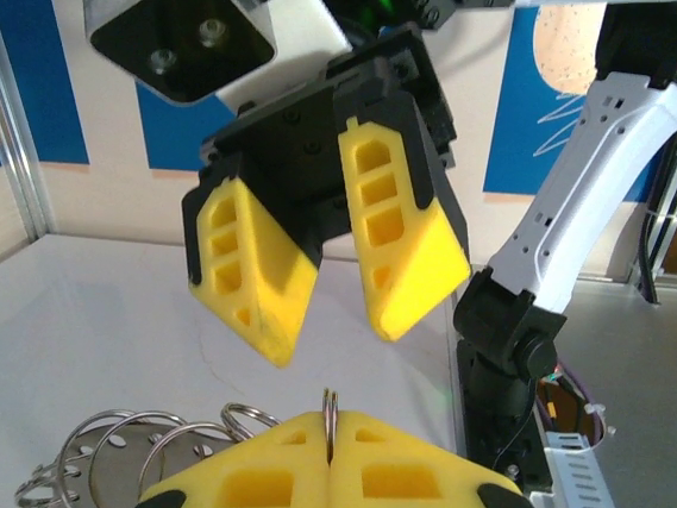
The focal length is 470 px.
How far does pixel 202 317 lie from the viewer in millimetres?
622

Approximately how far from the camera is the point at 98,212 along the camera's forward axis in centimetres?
83.4

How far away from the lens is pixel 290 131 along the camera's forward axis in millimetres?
169

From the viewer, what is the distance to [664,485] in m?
0.416

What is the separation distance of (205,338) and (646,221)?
0.632m

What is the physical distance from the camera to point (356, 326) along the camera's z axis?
613mm

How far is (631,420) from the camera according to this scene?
481mm

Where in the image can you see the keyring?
(330,422)

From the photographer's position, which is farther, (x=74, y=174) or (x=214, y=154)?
(x=74, y=174)

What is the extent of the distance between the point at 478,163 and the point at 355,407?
0.402m

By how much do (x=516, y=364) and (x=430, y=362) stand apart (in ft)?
0.524

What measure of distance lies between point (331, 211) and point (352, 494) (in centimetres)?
14.4

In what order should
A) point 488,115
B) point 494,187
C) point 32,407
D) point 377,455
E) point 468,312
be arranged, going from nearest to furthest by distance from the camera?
point 377,455, point 468,312, point 32,407, point 488,115, point 494,187

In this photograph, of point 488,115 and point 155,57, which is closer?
point 155,57

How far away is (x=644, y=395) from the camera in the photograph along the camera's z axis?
51.2 cm

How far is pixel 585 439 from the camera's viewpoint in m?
0.458

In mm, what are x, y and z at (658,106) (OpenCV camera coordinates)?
(228, -105, 339)

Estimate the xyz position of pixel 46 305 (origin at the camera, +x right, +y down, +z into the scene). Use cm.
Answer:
(-41.0, 7.2, 64.0)
